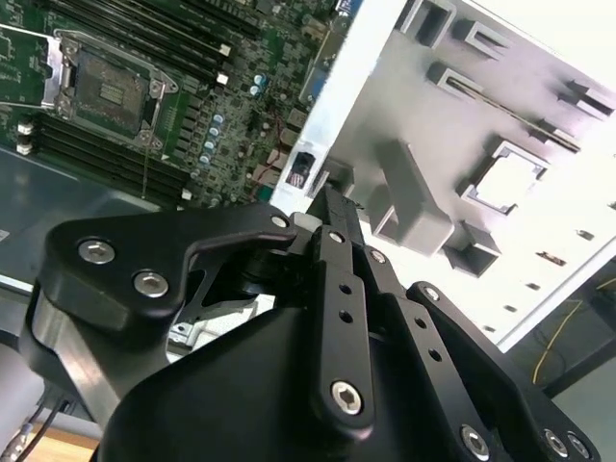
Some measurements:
direct distance the spot at column 463, row 246–the spot at column 149, row 116 (centimeters) = 33.9
camera range to the spot at column 585, row 295 (centimeters) = 146.9
straight-line distance the spot at column 312, row 15 to the spot at column 109, row 134 (centimeters) = 20.6
the spot at column 312, row 15 distance from lens (centimeters) = 28.9
the spot at column 401, row 88 z-depth (centimeters) = 32.8
nearer item, the spot at column 463, row 246 vs the spot at column 109, row 134 = spot at column 109, row 134
